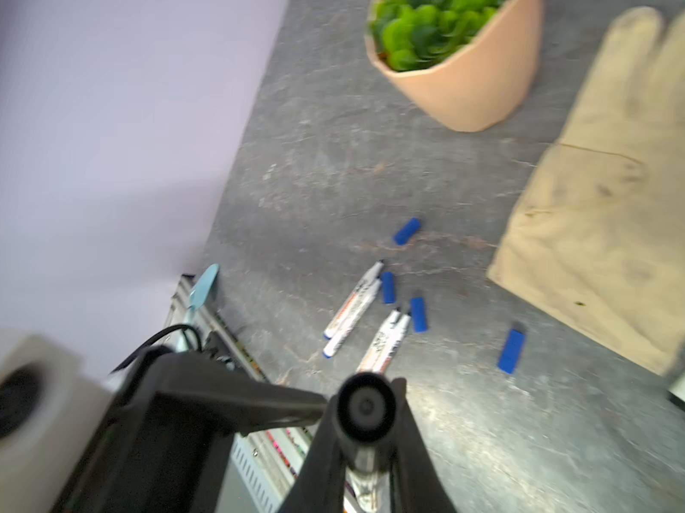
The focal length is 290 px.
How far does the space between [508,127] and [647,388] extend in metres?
0.233

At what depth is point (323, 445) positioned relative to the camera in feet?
0.232

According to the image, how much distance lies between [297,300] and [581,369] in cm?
34.6

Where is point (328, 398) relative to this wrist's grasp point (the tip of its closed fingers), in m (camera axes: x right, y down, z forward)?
(-0.023, 0.124, 0.285)

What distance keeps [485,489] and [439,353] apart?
11.0cm

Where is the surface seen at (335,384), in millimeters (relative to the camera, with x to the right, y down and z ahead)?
(-7, 154, 377)

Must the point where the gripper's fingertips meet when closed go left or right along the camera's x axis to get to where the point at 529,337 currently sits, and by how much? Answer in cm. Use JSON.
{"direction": "right", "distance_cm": 15.7}

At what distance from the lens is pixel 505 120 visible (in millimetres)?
279

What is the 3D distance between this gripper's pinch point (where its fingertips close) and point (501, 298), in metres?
0.218

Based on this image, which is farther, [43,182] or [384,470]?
[43,182]

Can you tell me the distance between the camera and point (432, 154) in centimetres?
32.9

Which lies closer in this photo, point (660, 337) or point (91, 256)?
point (660, 337)

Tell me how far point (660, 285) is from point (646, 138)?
105 millimetres

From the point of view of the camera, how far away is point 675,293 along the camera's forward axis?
18.1 centimetres

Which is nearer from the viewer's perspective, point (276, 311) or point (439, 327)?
point (439, 327)

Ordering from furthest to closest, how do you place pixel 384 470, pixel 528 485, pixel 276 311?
1. pixel 276 311
2. pixel 528 485
3. pixel 384 470

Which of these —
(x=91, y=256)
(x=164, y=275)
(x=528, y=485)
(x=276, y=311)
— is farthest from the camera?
(x=164, y=275)

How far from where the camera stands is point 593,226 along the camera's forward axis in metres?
0.217

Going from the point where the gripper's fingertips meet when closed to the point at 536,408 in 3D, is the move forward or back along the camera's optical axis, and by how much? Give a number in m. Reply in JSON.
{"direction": "forward", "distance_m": 0.136}

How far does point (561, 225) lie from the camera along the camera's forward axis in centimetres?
23.1

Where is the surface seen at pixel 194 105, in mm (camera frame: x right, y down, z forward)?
(-298, -290, 606)

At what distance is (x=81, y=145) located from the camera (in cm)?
54.0

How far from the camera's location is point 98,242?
61.0 centimetres

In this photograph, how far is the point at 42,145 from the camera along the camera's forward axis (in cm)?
51.4

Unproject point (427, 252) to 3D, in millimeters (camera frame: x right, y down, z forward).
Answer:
(97, -4, 316)

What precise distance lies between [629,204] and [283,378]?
0.441 m

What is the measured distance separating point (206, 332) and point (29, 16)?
20.99 inches
